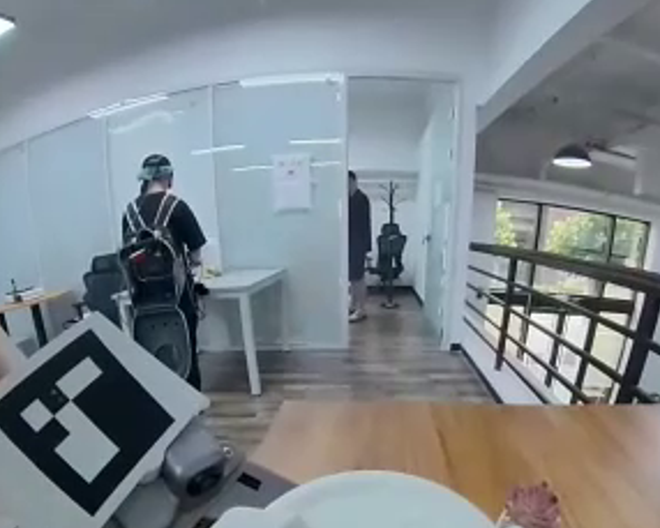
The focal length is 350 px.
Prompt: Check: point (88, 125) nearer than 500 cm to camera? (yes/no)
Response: yes

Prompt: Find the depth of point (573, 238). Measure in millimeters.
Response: 4326

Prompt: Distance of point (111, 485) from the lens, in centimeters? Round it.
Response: 10

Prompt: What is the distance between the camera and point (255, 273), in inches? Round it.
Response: 107

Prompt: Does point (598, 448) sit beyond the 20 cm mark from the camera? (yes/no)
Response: yes

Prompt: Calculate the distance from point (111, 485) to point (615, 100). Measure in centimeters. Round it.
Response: 503

